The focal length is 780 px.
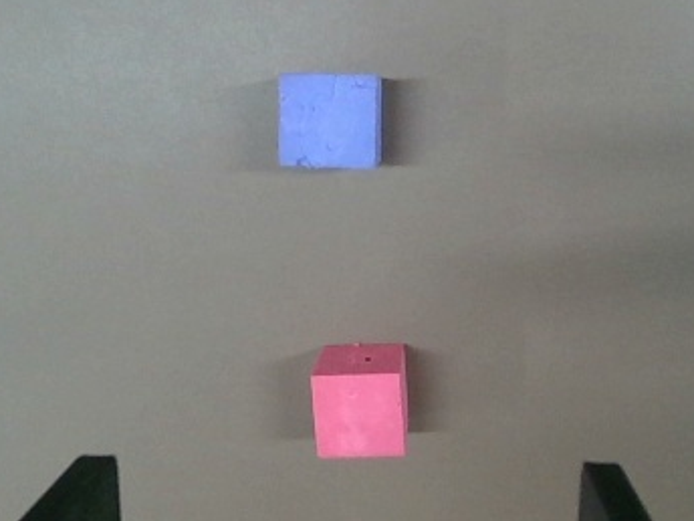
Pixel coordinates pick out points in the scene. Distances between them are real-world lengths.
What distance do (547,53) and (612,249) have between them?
0.477ft

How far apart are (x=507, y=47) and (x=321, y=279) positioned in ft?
0.691

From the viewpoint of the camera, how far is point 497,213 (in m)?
0.549

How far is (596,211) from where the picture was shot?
0.541 meters

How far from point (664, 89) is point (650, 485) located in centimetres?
29.2

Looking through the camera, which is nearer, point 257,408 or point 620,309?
point 620,309

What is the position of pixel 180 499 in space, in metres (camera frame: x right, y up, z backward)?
(-0.127, -0.184, -0.625)

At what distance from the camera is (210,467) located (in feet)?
2.022

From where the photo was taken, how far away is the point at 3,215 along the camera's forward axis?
0.589 meters

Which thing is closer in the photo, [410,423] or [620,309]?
[620,309]

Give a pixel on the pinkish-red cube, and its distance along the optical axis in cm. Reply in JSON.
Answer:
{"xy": [362, 398], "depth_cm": 52.8}

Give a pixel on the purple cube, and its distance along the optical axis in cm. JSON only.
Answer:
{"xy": [327, 122], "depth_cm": 48.8}

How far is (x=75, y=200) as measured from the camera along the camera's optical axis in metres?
0.581

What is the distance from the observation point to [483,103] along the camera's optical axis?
1.750ft

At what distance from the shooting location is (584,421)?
57.5 centimetres

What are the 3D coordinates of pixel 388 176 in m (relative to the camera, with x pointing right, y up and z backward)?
(0.030, 0.060, -0.552)

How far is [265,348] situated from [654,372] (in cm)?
28.6

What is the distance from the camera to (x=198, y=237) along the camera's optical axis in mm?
577

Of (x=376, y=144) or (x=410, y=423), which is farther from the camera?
(x=410, y=423)
